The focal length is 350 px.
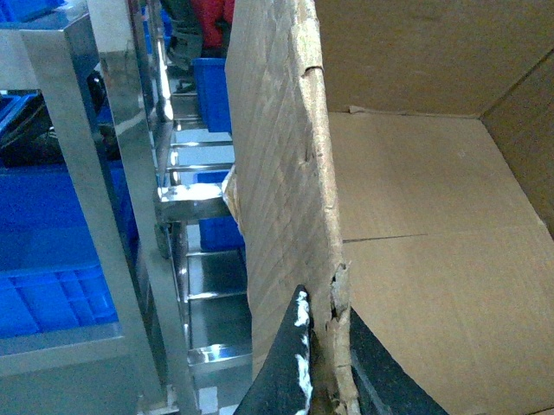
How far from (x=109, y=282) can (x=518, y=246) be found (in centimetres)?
52.4

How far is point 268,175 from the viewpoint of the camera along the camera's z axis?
0.144 m

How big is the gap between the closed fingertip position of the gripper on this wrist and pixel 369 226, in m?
0.216

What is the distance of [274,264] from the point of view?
0.144 m

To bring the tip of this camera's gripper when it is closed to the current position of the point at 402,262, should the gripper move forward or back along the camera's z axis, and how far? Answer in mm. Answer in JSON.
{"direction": "forward", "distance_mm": 196}

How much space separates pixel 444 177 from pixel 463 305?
0.427ft

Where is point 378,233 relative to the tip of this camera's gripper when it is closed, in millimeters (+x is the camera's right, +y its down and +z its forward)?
(71, -7, 204)

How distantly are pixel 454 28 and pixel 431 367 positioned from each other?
10.70 inches

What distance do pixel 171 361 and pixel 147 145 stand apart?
0.450 m

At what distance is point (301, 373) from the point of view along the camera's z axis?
66 millimetres

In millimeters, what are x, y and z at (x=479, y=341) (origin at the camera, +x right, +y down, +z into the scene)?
(153, 100, 278)

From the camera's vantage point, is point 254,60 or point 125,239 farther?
point 125,239

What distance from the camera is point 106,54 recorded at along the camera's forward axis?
1.195ft

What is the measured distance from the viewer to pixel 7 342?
1.919 feet

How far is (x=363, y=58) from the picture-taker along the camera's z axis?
0.987ft

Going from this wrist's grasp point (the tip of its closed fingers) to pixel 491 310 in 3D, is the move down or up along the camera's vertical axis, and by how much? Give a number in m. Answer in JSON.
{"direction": "down", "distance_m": 0.057}

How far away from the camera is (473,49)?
31.3 cm

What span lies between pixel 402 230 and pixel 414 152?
0.095 meters

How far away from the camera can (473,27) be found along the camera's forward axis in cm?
28.9

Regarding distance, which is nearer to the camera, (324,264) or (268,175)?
(324,264)

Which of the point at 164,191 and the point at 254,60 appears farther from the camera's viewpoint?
the point at 164,191

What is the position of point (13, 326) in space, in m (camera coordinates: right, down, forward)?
(-0.452, 0.183, 0.577)

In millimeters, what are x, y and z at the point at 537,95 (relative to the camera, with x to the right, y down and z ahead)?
(247, -119, 345)

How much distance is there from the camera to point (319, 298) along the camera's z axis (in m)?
0.084

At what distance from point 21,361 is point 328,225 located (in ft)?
2.356

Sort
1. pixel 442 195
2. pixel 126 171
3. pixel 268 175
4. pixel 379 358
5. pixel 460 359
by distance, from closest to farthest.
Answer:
pixel 379 358 → pixel 268 175 → pixel 460 359 → pixel 442 195 → pixel 126 171

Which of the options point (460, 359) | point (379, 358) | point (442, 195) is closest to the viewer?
point (379, 358)
